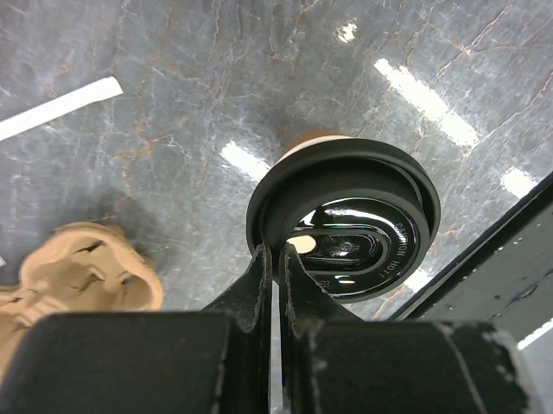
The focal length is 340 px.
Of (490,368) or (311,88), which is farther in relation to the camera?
(311,88)

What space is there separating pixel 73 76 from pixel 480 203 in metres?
0.366

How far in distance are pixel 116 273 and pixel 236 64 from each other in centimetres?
22.8

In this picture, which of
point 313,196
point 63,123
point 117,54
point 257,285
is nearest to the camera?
point 257,285

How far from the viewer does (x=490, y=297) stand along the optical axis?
0.353 m

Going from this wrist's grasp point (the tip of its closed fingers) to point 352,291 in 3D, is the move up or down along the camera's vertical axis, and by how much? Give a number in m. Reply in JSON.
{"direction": "down", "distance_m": 0.022}

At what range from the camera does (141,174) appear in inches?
11.74

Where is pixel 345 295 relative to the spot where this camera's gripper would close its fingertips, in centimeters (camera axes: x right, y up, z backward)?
(3.3, -2.4, -1.5)

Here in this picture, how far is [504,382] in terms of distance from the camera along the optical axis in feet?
0.098

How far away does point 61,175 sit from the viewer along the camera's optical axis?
298 millimetres

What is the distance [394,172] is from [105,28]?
244mm

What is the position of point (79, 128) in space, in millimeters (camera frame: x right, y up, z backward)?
(-169, 67, -281)

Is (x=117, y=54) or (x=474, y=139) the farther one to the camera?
(x=474, y=139)

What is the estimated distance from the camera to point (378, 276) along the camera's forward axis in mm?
159

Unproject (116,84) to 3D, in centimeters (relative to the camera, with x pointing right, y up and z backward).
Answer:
(-13.1, 9.8, -26.7)

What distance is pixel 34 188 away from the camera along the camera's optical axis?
0.993ft

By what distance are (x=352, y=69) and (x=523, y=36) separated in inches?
5.16

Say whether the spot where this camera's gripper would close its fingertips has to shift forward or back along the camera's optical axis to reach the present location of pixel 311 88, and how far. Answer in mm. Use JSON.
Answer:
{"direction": "forward", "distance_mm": 121}

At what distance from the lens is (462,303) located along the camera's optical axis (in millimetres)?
358

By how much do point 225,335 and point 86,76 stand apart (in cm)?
29.7

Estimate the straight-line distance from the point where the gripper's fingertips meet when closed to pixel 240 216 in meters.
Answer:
0.170

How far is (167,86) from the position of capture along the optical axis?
10.59 inches

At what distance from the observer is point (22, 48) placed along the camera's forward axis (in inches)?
10.12

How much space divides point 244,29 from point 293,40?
3.8 centimetres

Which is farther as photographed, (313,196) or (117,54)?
(117,54)

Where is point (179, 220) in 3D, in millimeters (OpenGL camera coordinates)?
(-95, -11, -316)

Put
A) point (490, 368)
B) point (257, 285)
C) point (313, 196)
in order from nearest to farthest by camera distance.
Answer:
point (490, 368)
point (257, 285)
point (313, 196)
